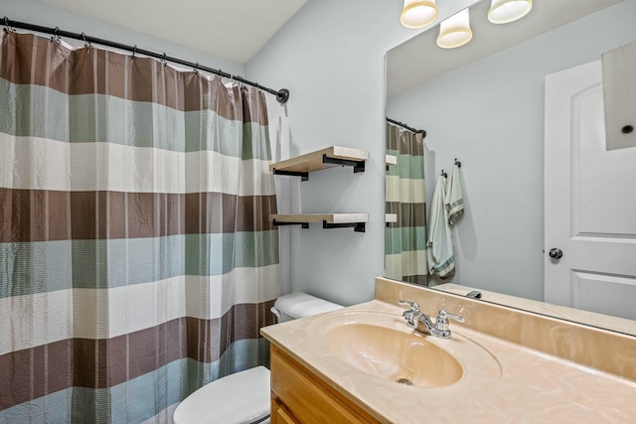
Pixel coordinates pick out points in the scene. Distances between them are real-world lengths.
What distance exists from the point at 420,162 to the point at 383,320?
2.09 feet

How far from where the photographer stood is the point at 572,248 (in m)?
0.77

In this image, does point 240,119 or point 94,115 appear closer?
point 94,115

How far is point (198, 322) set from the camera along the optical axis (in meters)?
1.46

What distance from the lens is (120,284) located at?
4.17 ft

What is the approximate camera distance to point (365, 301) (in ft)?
4.25

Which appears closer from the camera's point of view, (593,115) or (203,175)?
(593,115)

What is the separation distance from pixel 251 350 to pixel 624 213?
169 centimetres

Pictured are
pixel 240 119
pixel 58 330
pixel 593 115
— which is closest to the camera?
pixel 593 115

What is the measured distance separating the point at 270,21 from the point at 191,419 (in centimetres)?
217

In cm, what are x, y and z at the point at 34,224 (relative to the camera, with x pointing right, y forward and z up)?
(-115, 114, -5)

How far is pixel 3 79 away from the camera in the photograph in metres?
1.12

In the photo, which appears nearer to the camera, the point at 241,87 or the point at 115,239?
the point at 115,239

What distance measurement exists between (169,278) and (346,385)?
1125 millimetres

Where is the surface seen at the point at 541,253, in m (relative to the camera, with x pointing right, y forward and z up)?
(0.65, 0.82, -0.12)

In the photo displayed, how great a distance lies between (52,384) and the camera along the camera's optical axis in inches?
46.4

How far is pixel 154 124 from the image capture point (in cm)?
137

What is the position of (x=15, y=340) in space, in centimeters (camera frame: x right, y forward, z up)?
(-120, 111, -51)

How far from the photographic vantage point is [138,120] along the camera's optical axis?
135 cm

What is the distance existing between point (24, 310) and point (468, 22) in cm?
199

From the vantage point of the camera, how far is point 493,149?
92cm

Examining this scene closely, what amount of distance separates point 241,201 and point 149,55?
833 millimetres

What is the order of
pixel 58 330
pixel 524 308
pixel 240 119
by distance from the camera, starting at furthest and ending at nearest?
1. pixel 240 119
2. pixel 58 330
3. pixel 524 308
